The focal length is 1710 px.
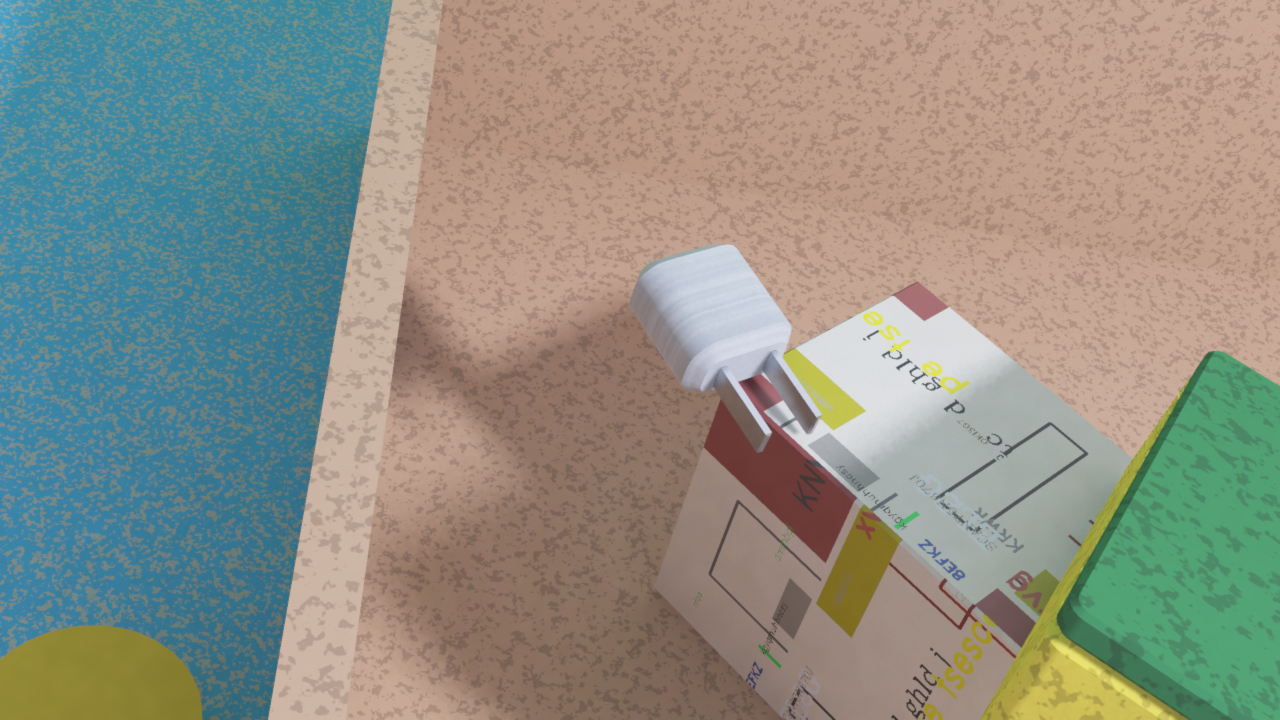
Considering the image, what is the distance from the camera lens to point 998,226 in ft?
1.77

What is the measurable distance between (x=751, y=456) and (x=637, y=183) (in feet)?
0.57

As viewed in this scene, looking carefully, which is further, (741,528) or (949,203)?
(949,203)

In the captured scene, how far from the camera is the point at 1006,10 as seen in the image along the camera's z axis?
18.98 inches

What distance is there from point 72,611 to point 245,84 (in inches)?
7.82

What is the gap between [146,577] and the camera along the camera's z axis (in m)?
0.39

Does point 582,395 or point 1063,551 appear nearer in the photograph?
point 1063,551

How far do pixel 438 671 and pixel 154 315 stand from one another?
130 mm

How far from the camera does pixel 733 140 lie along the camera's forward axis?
51.4cm

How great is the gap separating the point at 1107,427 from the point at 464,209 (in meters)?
0.19

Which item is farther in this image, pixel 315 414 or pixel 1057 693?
pixel 315 414

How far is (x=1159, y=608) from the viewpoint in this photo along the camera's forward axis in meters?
0.26

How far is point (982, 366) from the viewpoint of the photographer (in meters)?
0.38

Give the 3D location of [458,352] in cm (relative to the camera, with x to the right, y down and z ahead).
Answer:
(-4.8, -0.2, 45.3)

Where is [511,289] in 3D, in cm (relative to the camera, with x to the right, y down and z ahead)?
(-3.6, -2.0, 47.5)

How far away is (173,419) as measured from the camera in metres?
0.42

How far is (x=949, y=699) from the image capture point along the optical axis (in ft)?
1.14

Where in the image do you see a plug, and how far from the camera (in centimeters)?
[720, 332], 34.8 centimeters
